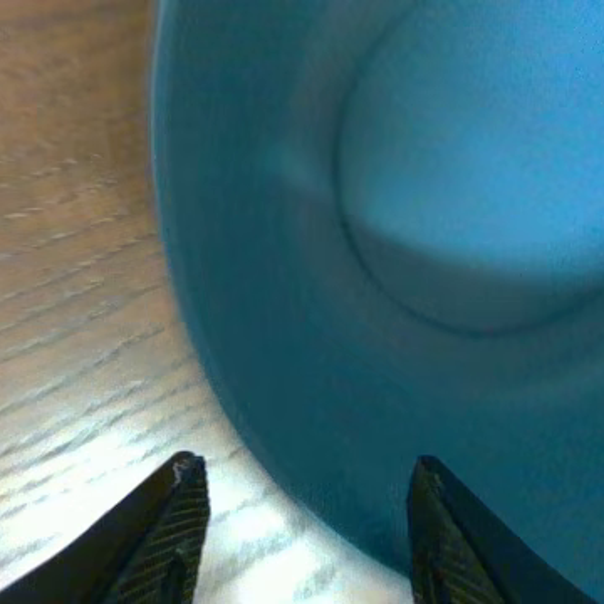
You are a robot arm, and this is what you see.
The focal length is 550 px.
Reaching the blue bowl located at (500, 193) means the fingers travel 2 in to the right, 1 in up and 3 in forward.
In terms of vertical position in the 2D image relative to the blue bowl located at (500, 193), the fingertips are further down.
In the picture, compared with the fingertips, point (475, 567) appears lower.
